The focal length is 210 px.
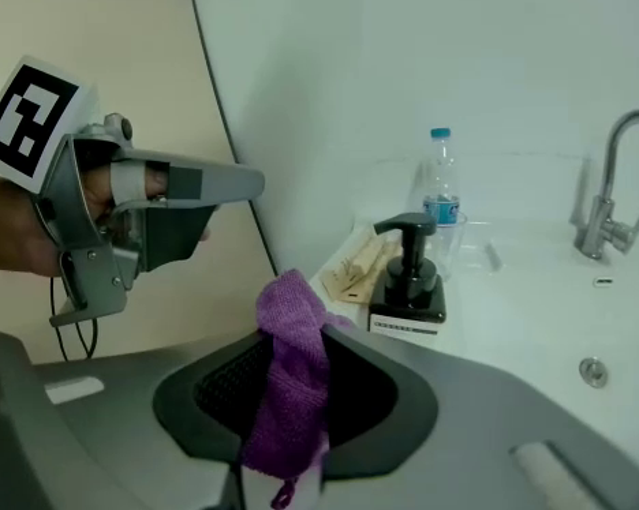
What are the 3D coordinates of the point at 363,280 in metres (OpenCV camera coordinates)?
(0.059, 0.034, 0.275)

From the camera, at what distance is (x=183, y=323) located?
0.435m

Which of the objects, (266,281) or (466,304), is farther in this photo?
(266,281)

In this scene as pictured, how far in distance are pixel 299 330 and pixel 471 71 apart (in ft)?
1.580

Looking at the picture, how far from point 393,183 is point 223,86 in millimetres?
575

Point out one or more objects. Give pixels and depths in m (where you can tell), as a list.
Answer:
- tap [601,197]
- soap dispenser [410,278]: 0.165 m
- water bottle [441,197]

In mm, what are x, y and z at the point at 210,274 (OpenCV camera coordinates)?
(-279, 56, 494)

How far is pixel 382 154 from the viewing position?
388 millimetres

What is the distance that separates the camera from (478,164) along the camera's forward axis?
0.315m

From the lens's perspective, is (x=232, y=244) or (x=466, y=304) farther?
(x=232, y=244)

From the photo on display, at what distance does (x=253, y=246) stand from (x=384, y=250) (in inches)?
15.77

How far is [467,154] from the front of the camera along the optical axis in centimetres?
31.6

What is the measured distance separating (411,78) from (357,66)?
11.6cm

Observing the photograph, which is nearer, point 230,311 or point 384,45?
point 384,45

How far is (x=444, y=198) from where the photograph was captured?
0.309 m

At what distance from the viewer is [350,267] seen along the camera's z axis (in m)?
0.283

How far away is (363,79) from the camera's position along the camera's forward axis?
32.7 centimetres

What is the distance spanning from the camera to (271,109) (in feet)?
1.444
